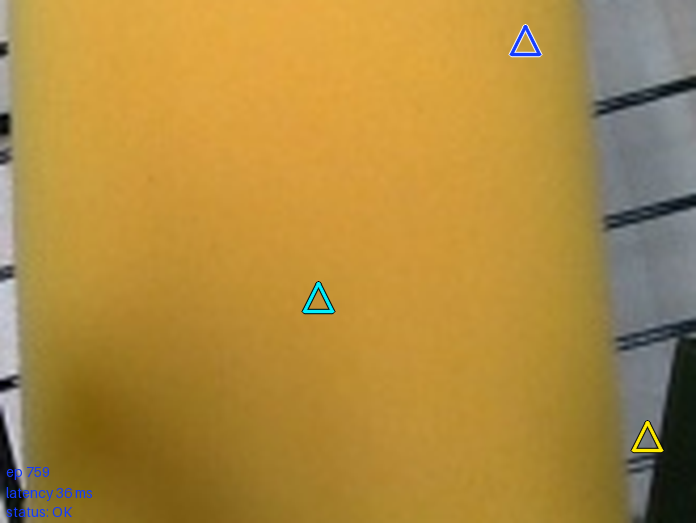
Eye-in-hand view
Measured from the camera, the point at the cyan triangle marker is 4.1 inches away.
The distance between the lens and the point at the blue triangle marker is 4.3 inches.
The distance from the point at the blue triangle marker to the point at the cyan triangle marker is 1.5 inches.
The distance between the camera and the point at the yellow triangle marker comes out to 6.8 inches.
